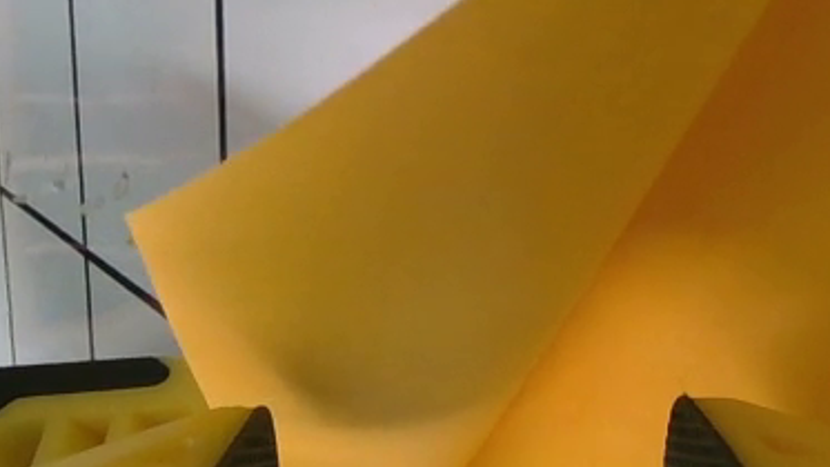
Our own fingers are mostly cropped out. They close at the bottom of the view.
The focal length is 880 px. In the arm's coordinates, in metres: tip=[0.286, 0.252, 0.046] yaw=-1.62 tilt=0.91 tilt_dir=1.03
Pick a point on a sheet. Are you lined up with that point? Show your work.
Sheet: pixel (813, 92)
Going straight down, the gripper lands at: (672, 367)
Gap right in the picture ≈ 0.019 m
Gap up in the picture ≈ 0.037 m
Picture right, in the arm's axes = (cos(yaw), sin(yaw)) = (cos(-1.62), sin(-1.62)) = (-0.049, -0.999)
Picture up, in the arm's axes = (-sin(yaw), cos(yaw)) = (0.999, -0.049)
Move = gap right * picture right + gap up * picture up = 0.019 * (-0.049, -0.999) + 0.037 * (0.999, -0.049) = (0.036, -0.021) m
Target = tip + move = (0.286, 0.252) + (0.036, -0.021) = (0.322, 0.231) m
Length of the move = sqrt(0.036^2 + (-0.021)^2) = 0.042 m
Lined up (within 0.02 m)? 0.042 >= 0.02, so no
